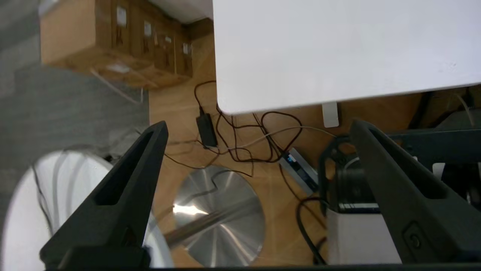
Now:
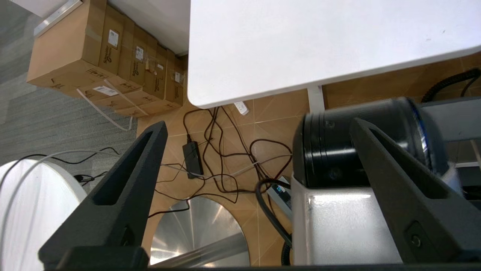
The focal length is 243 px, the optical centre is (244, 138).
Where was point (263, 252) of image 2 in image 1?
[276, 212]
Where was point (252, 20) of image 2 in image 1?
[276, 33]
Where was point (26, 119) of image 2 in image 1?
[35, 90]
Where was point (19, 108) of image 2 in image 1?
[26, 79]
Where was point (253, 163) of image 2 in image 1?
[265, 135]
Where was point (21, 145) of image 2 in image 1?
[36, 116]
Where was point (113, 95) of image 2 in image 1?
[125, 71]
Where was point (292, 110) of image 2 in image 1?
hidden
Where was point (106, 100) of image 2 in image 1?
[119, 77]
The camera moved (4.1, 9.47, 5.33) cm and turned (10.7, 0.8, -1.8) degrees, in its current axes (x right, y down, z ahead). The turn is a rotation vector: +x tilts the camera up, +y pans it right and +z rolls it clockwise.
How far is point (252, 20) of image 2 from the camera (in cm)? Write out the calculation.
In image 1: (276, 33)
Lens distortion: small
With the camera's turn undone = (276, 33) rotated by (-10.7, -0.8, 1.8) degrees = (273, 84)
Parallax in y = 84 - 20 = 64 px
Pixels from centre = 84 - 138 = -54 px
Depth = (focal length * move down - pixels from centre * move ahead) / parallax = (243 * 9.47 - (-54) * 5.33) / 64 = (2301.21 - (-287.82)) / 64 = 2589.03 / 64 = 40.5 cm
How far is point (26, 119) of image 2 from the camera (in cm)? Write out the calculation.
In image 1: (35, 90)
Lens distortion: small
With the camera's turn undone = (35, 90) rotated by (-10.7, -0.8, 1.8) degrees = (35, 129)
Parallax in y = 129 - 119 = 10 px
Pixels from centre = 129 - 138 = -9 px
Depth = (focal length * move down - pixels from centre * move ahead) / parallax = (243 * 9.47 - (-9) * 5.33) / 10 = (2301.21 - (-47.97)) / 10 = 2349.18 / 10 = 234.9 cm
